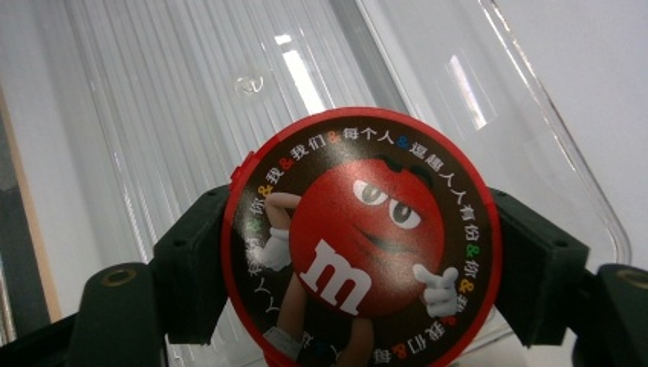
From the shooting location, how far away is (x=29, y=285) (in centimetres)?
15.1

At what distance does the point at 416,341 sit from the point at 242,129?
5.23 inches

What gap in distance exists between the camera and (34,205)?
158 mm

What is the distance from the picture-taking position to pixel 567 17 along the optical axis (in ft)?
0.627

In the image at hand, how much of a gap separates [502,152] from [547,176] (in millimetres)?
26

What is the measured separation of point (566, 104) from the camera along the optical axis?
0.589ft

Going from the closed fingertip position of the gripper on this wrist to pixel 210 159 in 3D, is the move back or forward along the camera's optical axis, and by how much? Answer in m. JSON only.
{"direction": "forward", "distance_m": 0.052}

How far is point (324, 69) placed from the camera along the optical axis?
177mm

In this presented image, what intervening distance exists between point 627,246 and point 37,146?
29.8 cm

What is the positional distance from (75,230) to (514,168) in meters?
0.218

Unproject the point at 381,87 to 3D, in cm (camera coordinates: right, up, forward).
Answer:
(3.1, 5.0, 17.6)

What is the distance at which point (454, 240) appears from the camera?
67 mm

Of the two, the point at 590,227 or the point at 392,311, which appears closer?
the point at 392,311

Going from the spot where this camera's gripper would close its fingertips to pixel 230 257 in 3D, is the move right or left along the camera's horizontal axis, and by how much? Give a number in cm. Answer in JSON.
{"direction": "left", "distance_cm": 2.8}

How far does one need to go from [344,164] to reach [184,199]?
11.6cm

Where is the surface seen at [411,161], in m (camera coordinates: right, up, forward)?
(0.018, 0.005, 0.070)

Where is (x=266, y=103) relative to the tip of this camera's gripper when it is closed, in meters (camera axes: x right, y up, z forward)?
(-0.038, 0.048, 0.059)

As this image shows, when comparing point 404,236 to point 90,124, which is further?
point 90,124

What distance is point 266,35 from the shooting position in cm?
18.0

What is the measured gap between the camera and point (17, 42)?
17.4 centimetres

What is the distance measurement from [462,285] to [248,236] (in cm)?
4.4

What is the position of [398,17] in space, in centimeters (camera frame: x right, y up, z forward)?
(4.2, 9.3, 18.6)

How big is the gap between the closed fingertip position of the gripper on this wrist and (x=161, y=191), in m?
0.100

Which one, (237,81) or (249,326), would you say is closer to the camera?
(249,326)

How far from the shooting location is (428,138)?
2.80 inches
